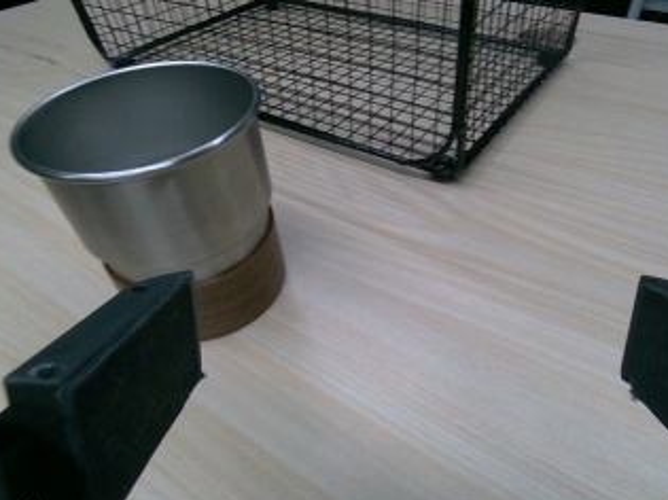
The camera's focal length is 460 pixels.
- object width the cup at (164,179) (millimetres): 69
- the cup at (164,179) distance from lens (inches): 5
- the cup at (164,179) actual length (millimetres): 109
